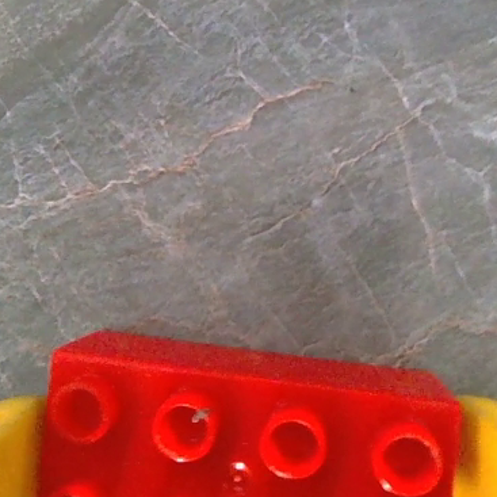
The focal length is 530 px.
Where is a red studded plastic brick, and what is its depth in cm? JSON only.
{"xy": [186, 447], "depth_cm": 7.6}
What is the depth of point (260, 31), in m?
0.10
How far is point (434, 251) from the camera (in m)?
0.10
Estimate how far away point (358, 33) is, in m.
0.10
